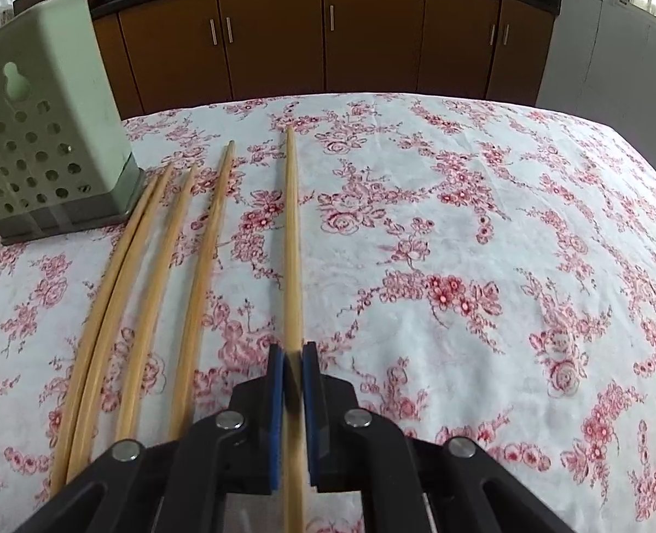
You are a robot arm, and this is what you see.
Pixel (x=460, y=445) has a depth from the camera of 0.064 m.
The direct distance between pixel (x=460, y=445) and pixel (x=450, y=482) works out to 0.010 m.
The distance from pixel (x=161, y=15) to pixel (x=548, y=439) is 1.382 m.
